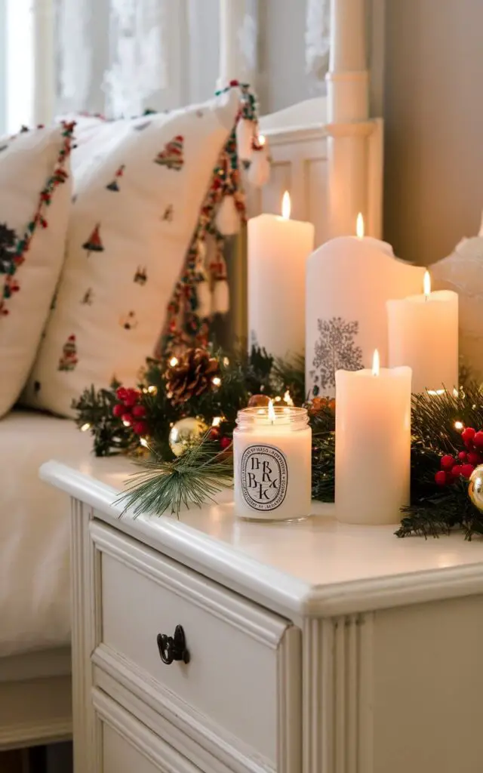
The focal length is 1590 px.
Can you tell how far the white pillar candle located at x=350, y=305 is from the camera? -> It's about 1.52 m away.
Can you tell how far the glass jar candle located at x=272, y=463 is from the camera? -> It's about 1.29 m away.
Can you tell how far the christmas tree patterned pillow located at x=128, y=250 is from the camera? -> It's about 1.91 m away.
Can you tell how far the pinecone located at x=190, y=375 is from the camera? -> It's about 1.54 m away.
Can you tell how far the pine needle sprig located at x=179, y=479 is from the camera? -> It's about 1.36 m away.
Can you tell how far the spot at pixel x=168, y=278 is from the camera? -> It's about 1.93 m away.
